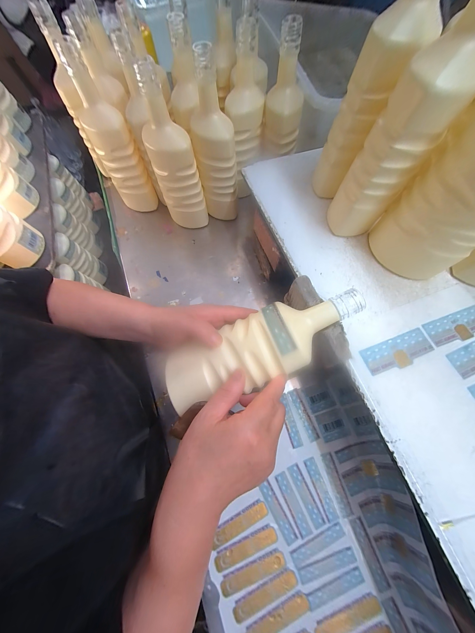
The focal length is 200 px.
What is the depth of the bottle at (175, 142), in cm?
38.5
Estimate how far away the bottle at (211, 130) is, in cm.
39.5
